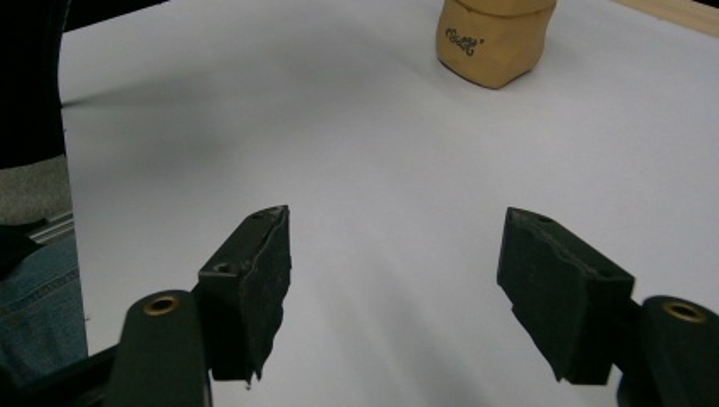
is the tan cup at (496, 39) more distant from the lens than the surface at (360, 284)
Yes
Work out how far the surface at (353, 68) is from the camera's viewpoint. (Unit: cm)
I'd estimate 33.3 centimetres.
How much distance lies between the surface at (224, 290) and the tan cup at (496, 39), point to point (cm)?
approx 26.4 centimetres
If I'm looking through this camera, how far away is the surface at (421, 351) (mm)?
It's about 177 millimetres away.
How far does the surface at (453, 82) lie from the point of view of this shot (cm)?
Maybe 30.4 centimetres.
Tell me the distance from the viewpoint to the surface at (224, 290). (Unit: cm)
6.8 centimetres.
